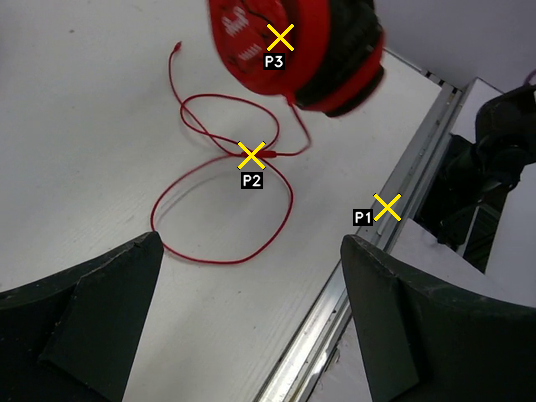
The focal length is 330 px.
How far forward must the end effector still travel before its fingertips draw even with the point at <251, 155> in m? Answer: approx. 0.236 m
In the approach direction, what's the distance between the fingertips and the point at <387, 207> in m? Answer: approx. 0.196 m
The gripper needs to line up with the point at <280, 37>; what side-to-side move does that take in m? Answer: 0.016 m to the right
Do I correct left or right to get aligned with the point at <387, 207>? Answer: right
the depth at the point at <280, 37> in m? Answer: approx. 0.195 m
